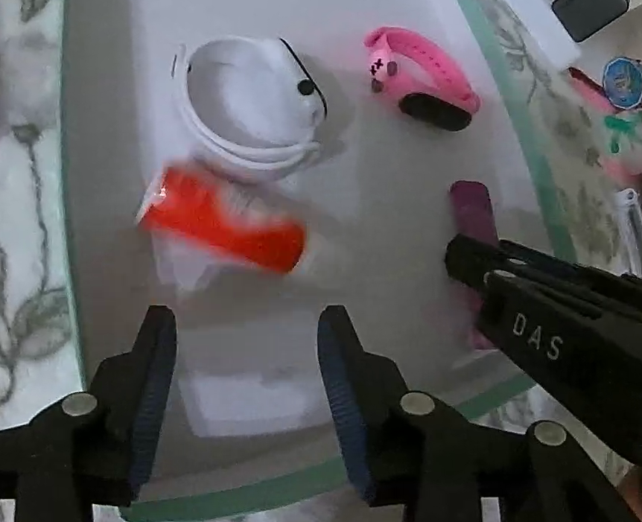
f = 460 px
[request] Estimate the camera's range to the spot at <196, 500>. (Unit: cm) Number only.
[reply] 11.9
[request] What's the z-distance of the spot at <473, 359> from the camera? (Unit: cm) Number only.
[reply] 20.3
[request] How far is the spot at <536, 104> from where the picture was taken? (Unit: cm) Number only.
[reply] 29.5
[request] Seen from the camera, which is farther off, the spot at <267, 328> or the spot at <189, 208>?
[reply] spot at <267, 328>
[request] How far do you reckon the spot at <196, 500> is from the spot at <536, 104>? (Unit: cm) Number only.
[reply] 31.8
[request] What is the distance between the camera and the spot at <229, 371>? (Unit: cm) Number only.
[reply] 14.9
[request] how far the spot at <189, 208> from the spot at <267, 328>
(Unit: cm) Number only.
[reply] 5.2
